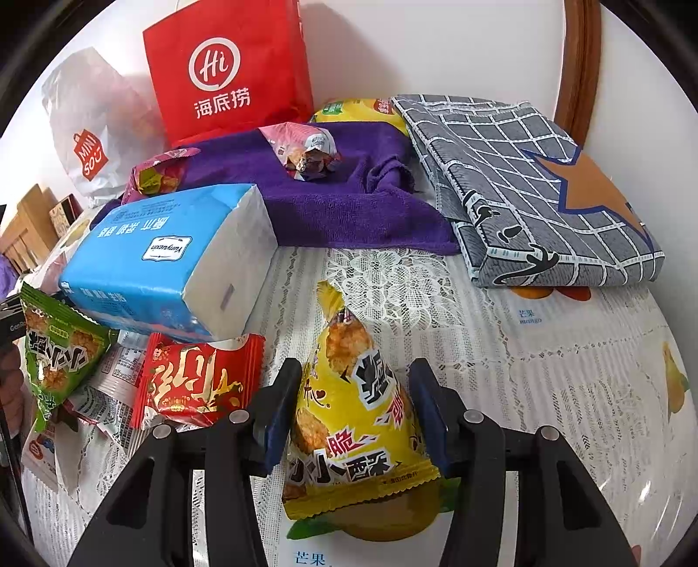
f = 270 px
Give me the range from the camera to the red packet at [194, 380]. A rough figure will do.
Approx. 10 centimetres

I want to know how far the yellow snack bag at [354, 415] is from the folded grey checked cloth at [537, 188]. A rough figure will do.
Approx. 26 centimetres

Please tell me the depth of the yellow snack bag at [354, 415] as seen from the camera. A rough figure will do.
Approx. 8 centimetres

Can you tell if the surface at [521, 103] is closer to the camera than the folded grey checked cloth at [537, 188]?
No

Which one is closer up, the surface at [415, 222] or the small pink packet at [306, 148]?
The surface at [415, 222]

Who's farther from the camera here, the surface at [328, 241] or the surface at [386, 523]?
The surface at [328, 241]

